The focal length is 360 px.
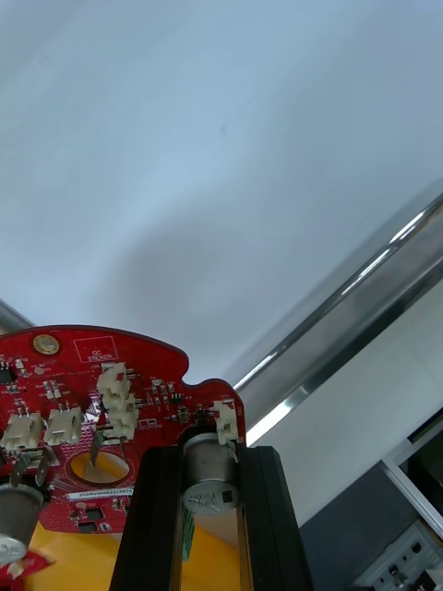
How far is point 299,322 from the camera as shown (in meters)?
0.22

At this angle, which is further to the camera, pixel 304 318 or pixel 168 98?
pixel 304 318

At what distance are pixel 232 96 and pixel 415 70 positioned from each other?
0.10 meters

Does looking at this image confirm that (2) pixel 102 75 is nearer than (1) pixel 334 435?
Yes

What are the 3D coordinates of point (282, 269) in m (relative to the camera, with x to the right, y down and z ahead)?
(0.040, -0.010, 0.209)

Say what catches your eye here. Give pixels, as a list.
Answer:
- circuit board (93,359)

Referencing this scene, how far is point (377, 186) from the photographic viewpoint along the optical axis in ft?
0.67

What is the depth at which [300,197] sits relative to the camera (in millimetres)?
198

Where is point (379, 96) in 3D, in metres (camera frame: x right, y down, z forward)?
(0.088, -0.100, 0.189)

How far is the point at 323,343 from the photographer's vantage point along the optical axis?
206mm

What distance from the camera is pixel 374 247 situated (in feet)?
0.71

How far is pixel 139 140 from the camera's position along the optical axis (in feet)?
0.57

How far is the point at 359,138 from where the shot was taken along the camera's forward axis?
0.637 ft

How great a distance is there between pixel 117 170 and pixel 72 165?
2.1 cm

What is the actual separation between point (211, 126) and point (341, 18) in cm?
8.2

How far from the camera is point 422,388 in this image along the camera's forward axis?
26.6 cm

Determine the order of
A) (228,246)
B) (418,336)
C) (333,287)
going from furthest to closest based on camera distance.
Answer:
(418,336)
(333,287)
(228,246)

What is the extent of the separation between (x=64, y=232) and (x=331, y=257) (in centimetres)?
14.8
